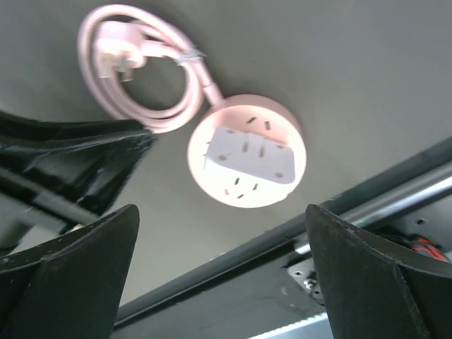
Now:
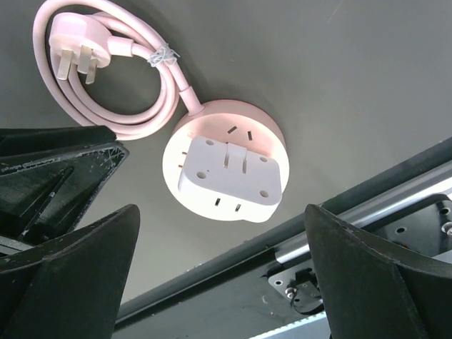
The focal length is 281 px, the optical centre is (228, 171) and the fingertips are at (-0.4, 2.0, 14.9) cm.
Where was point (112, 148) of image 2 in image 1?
[145, 134]
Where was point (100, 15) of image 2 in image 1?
[136, 22]
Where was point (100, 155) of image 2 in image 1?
[135, 140]
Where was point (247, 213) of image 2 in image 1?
[263, 191]
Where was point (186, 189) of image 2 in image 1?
[209, 169]
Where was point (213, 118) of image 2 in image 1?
[233, 110]
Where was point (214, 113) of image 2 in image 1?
[235, 105]
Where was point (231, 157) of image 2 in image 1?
[250, 144]
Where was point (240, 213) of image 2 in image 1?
[257, 192]
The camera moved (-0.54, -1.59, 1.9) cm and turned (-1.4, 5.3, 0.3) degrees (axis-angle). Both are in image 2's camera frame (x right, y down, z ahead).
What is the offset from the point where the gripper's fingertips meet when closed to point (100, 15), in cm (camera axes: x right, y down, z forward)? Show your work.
Same point in image 1: (136, 22)
Lens distortion: small
Corrected for the turn = (136, 22) rotated by (1.4, -5.3, -0.3) degrees = (104, 8)
Parallax in y = 8 - 15 = -7 px, too small to triangulate
Estimated depth ≈ 18.0 cm
Right of the camera ≈ -8.3 cm
Down from the camera ≈ -10.2 cm
Offset = (right, down, depth) - fingertips = (-8.3, -10.2, 18.0) - (-0.4, 2.0, 14.9) = (-7.9, -12.2, 3.1) cm
Between the fingers? no
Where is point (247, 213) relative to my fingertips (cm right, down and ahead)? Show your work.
Same point in image 1: (263, 191)
Lens distortion: small
Corrected for the turn = (263, 191) rotated by (1.4, -5.3, -0.3) degrees = (237, 184)
Parallax in y = 184 - 213 = -29 px
Pixels from centre = 184 - 171 = 13 px
Depth = (focal length · move down - pixels from centre · move ahead) / parallax = (281 · (-1.59) - 13 · 1.9) / (-29) = (-446.79 - 24.7) / (-29) = -471.49 / (-29) = 16.3 cm
Right of the camera = (x - centre x) · depth / focal length = (247 - 228) · 16.3 / 281 = 1.1 cm
Down from the camera = (y - centre y) · depth / focal length = (213 - 171) · 16.3 / 281 = 2.4 cm
Offset = (right, down, depth) - fingertips = (1.1, 2.4, 16.3) - (-0.4, 2.0, 14.9) = (1.5, 0.4, 1.4) cm
Between the fingers? maybe
